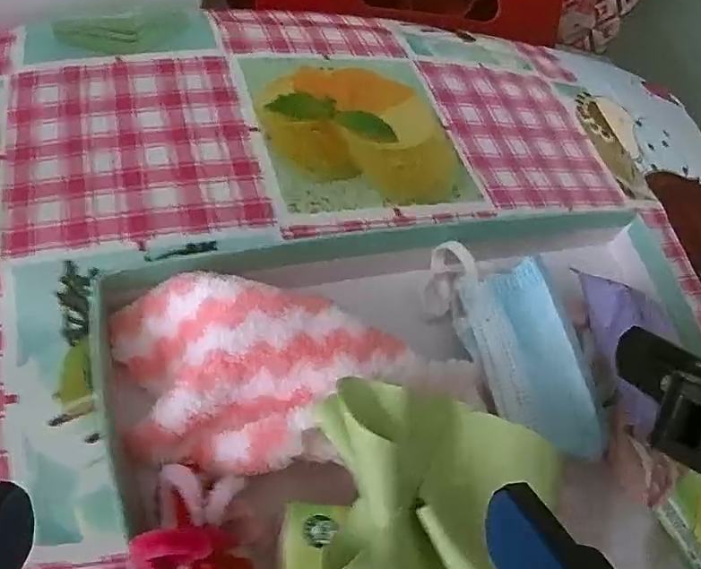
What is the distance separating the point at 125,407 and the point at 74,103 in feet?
0.54

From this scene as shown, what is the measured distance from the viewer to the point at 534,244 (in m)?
0.27

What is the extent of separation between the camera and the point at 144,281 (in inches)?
6.99

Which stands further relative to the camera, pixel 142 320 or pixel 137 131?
pixel 137 131

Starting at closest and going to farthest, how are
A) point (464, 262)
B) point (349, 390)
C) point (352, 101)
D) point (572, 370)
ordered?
point (349, 390) < point (572, 370) < point (464, 262) < point (352, 101)

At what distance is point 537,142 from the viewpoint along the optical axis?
335 mm

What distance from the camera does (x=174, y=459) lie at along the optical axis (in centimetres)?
15.6

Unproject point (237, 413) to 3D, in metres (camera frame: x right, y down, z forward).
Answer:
(-0.033, 0.039, 0.159)

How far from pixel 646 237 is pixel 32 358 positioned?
1.018ft

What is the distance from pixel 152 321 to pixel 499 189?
205 millimetres

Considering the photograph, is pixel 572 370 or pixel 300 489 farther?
pixel 572 370

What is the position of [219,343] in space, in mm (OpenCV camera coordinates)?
(-39, 18, 160)

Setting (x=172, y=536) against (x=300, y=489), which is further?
(x=300, y=489)

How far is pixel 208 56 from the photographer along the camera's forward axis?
0.28 metres

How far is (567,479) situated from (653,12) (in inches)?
39.69

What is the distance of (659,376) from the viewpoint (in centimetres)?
15.0

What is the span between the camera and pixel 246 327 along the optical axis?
0.529 feet

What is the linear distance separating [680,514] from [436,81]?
27.7 centimetres

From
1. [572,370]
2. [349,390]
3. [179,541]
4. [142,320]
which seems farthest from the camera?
[572,370]

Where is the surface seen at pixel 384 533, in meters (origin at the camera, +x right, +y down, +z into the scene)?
(0.010, 0.063, 0.131)

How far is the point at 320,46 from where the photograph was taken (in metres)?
0.31

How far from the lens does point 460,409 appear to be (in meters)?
0.16

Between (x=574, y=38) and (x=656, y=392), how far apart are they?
24.04 inches
